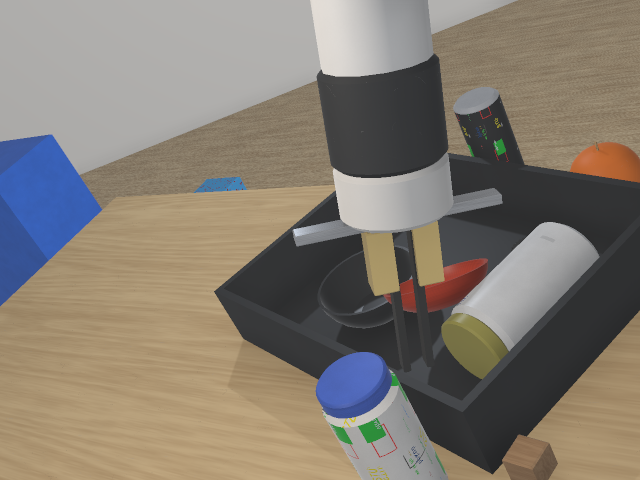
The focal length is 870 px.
At what distance from the camera does the block at (x=529, y=459) appear? (in cm)
The depth is 67.3 centimetres.
Quick one: the bowl at (x=447, y=289) or the jar at (x=376, y=421), which is farther out from the camera?
The bowl is further away.
Report the depth value at the point at (x=415, y=245). (in cm)
Roughly 48.1 centimetres.
Determine whether the point at (x=300, y=309) is located at a distance greater than 200 centimetres from the camera. True or false?
False.
Camera distance of the point at (x=440, y=36)? (in cm)
393.0 centimetres or so.
Would you say the point at (x=420, y=155) or the point at (x=577, y=165) is farther from the camera?
That would be the point at (x=577, y=165).
What distance is the point at (x=489, y=212) from the camera at? (in cm)
It's roughly 101.9 centimetres from the lens.
Estimate the distance that separates the point at (x=577, y=165) and the jar at (x=376, y=421). (in cm)
About 40.5 centimetres.
